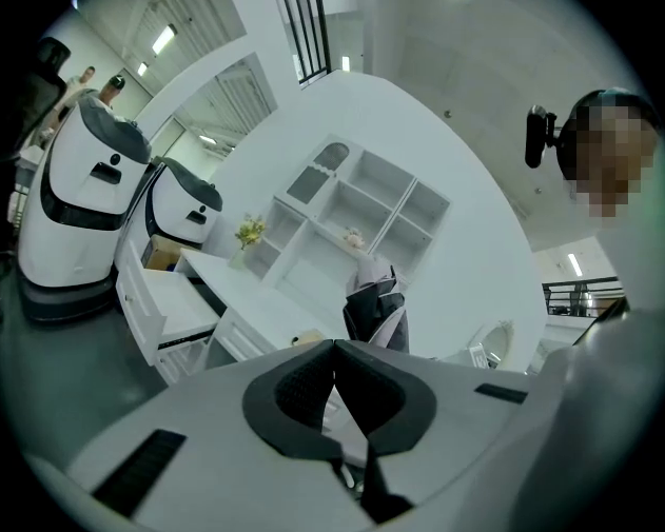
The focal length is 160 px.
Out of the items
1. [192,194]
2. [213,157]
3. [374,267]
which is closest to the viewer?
[374,267]

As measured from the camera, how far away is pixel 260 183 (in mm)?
1331

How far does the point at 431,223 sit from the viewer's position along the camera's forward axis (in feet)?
3.63

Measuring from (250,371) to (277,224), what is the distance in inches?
49.65

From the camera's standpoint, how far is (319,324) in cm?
103.8

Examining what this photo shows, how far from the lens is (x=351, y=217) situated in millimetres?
1201

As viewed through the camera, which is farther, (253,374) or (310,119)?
(310,119)

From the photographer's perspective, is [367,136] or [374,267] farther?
[367,136]

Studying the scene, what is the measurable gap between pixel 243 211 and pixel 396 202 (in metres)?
1.34

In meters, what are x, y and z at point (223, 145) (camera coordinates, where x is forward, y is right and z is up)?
(3.848, -3.547, 3.926)

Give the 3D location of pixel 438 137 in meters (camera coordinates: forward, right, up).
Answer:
(1.274, 1.179, 1.423)

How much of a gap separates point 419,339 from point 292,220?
1.38 metres

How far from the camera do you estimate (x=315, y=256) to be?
1.20m

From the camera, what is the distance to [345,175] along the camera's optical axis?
3.378ft

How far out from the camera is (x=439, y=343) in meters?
1.06

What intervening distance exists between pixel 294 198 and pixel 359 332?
98.7 cm

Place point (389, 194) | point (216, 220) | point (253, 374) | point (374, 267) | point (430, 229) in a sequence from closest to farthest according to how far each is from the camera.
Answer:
point (253, 374) → point (374, 267) → point (430, 229) → point (389, 194) → point (216, 220)

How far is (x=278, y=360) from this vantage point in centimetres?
7.7

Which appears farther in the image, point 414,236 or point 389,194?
point 389,194

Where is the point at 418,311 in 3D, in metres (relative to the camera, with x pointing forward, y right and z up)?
(1.115, 0.664, -0.350)

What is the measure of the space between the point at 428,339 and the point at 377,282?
1255 millimetres

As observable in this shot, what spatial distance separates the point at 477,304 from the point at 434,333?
19.12 inches

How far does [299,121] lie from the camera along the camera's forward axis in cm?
140.1
